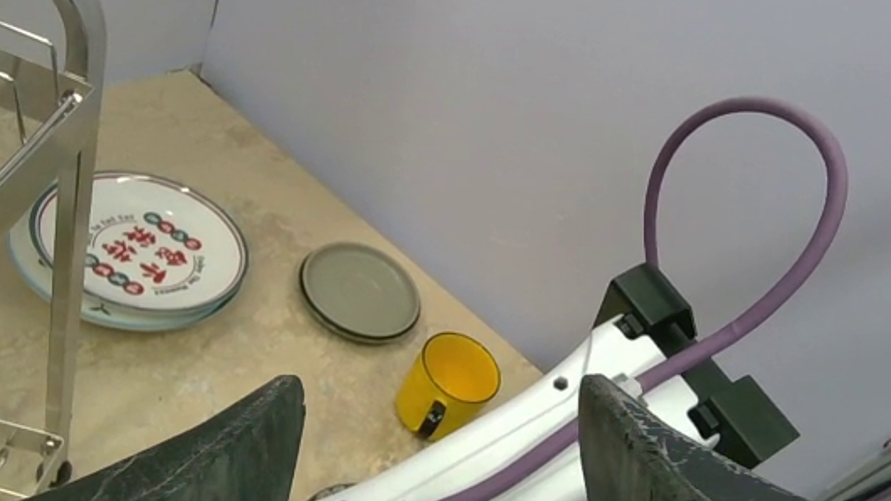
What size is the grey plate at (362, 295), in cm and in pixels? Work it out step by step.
Real size: about 14.7 cm
Edges: (301, 266), (417, 317)
Size in the image = sqrt((417 - 301)^2 + (317 - 266)^2) = 127 px
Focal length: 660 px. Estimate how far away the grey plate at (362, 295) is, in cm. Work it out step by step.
Depth = focal length * real size / size in the image = 660 * 14.7 / 127 = 76.4 cm
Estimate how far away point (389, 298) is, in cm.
79.4
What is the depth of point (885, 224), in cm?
62.7
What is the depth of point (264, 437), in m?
0.117
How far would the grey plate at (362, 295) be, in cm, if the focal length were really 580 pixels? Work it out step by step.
Depth = focal length * real size / size in the image = 580 * 14.7 / 127 = 67.1 cm
